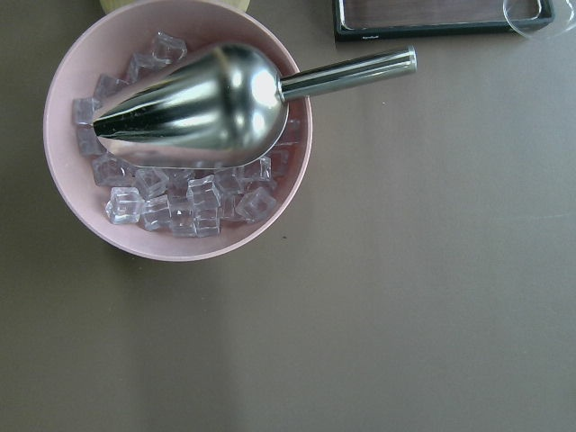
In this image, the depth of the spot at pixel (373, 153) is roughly 16.2 inches.
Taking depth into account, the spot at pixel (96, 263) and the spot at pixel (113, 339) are 3.0 inches apart.
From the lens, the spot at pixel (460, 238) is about 16.2 inches away.
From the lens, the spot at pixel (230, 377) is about 15.9 inches away.
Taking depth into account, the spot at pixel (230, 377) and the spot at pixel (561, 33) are 18.7 inches apart.
